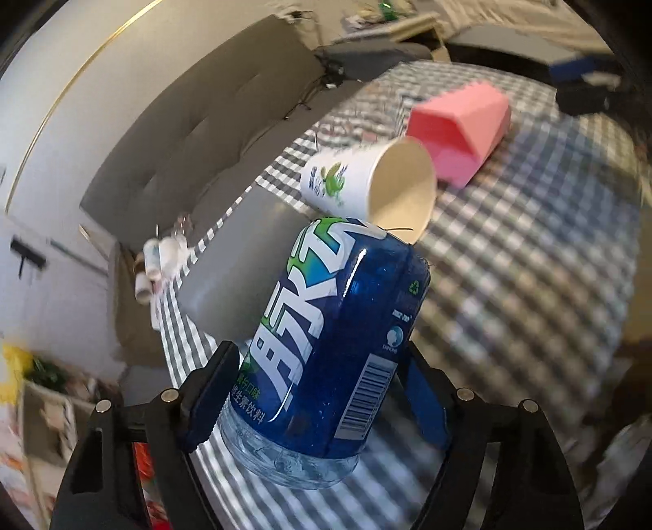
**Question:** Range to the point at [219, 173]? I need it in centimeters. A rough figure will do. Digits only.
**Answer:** 89

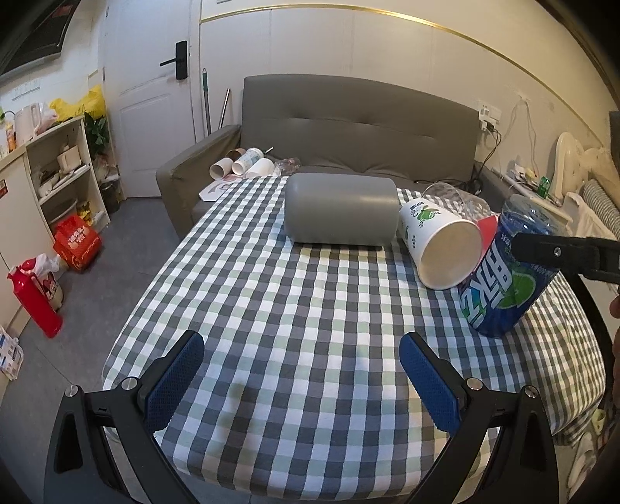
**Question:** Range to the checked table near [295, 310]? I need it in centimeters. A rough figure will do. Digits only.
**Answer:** 18

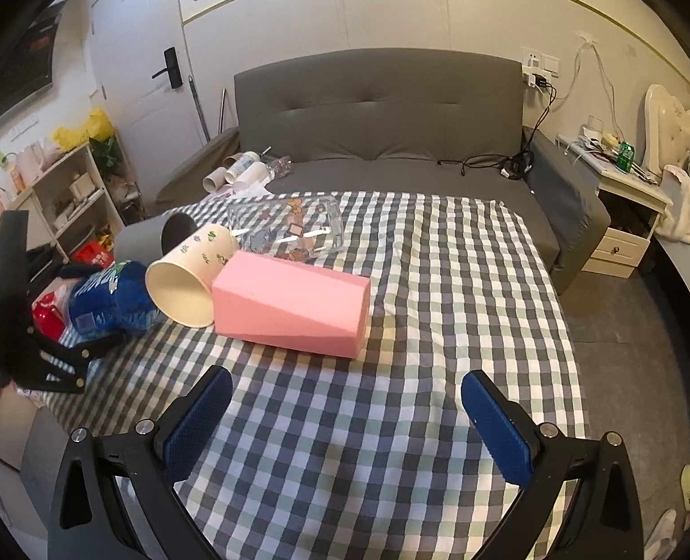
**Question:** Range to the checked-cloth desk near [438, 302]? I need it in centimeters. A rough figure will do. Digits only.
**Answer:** 21

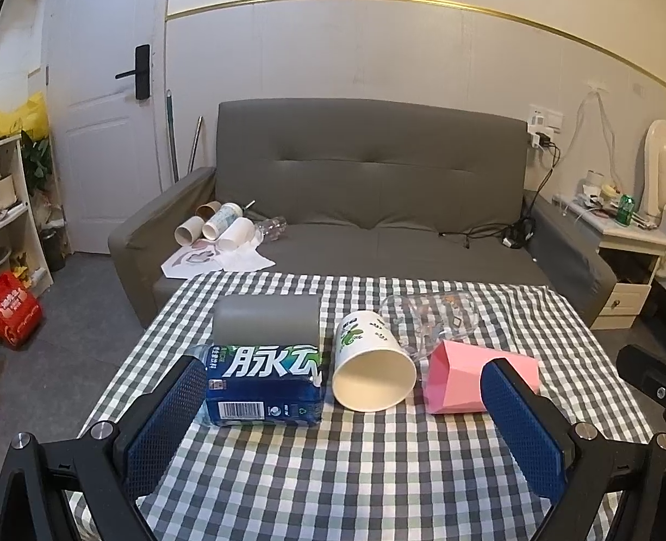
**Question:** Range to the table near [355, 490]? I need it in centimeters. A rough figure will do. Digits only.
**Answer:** 21

